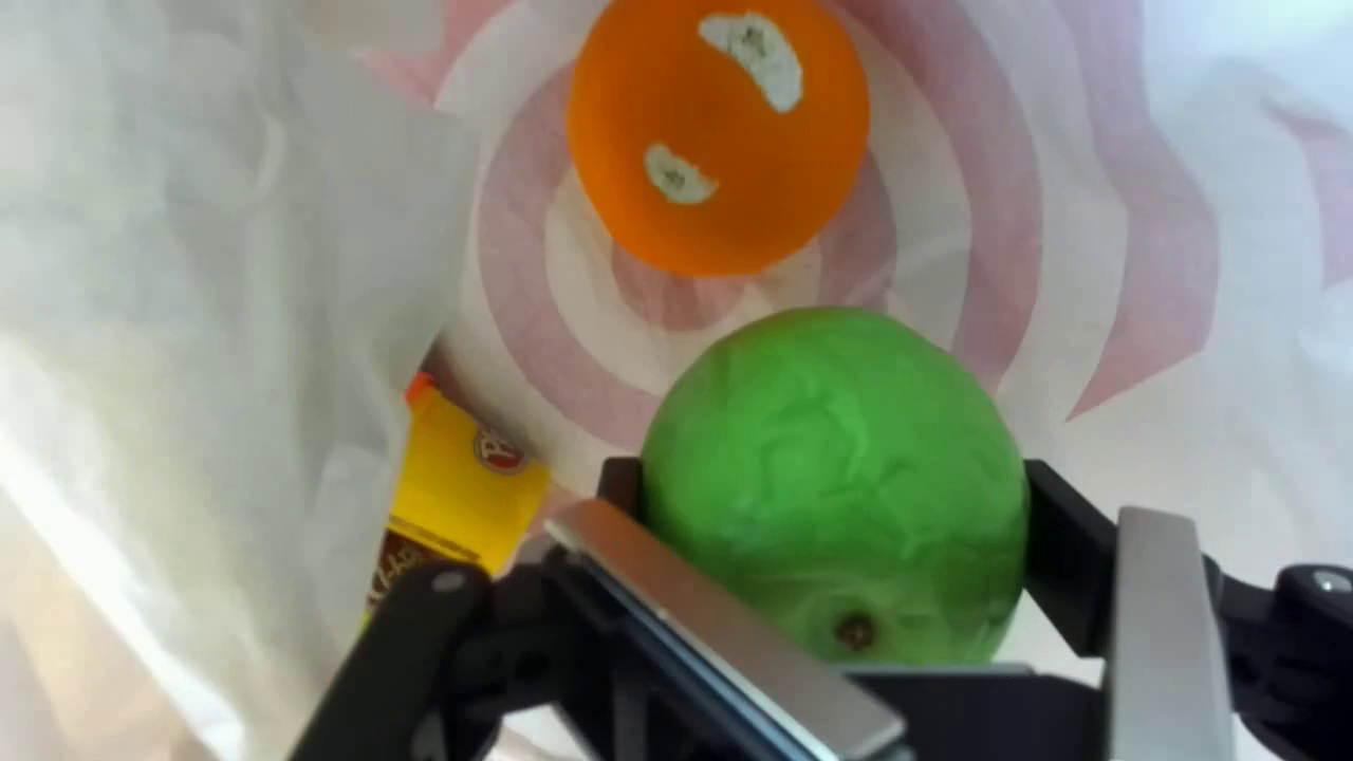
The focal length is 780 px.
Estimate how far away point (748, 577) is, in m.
0.13
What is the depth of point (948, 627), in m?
0.13
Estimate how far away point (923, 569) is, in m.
0.13
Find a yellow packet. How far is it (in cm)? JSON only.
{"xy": [464, 477], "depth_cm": 23.7}
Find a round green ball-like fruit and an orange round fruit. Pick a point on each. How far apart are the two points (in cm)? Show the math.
Round green ball-like fruit: pixel (834, 466), depth ≈ 12.7 cm
Orange round fruit: pixel (729, 137), depth ≈ 17.6 cm
Offset across the image ≈ 7.1 cm
Depth offset = 17.6 - 12.7 = 4.9 cm
Straight-line distance = √(offset across the image² + depth offset²) = √(7.1² + 4.9²) = 8.6 cm
